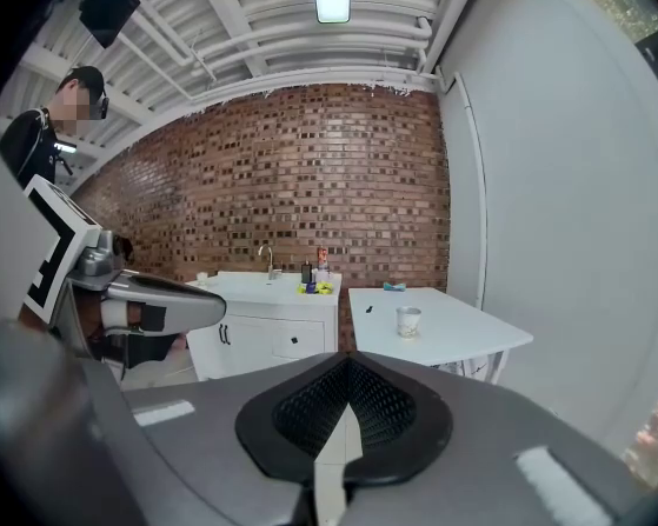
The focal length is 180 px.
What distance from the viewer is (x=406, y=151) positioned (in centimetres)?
117.7

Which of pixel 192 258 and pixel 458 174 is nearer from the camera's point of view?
pixel 458 174

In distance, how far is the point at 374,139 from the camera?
1.20 metres

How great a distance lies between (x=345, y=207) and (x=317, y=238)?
30.7 centimetres

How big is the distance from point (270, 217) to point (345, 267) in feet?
2.29

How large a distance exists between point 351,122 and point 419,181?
28.55 inches

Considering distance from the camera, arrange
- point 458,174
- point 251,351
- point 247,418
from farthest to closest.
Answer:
point 458,174
point 251,351
point 247,418

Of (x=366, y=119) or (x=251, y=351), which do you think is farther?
(x=366, y=119)

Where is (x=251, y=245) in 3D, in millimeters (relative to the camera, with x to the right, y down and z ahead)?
(-621, -141, 1370)

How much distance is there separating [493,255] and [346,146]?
1260mm

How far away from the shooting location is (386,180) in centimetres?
121.6

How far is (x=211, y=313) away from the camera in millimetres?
146

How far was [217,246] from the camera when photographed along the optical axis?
1412mm

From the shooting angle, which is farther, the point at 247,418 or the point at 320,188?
the point at 320,188

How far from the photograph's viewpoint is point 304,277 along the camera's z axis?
1225 millimetres

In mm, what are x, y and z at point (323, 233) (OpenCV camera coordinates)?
(-45, -218, 1300)

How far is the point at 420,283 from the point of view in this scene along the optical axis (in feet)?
4.12

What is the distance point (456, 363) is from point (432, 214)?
1.08 metres

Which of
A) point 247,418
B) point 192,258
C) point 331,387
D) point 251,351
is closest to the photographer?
point 247,418

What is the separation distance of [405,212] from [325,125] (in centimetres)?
95.2

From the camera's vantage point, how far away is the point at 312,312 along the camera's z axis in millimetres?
854

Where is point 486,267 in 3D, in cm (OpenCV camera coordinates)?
(90.6, 2.5, 79.4)

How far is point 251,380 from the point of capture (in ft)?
0.22
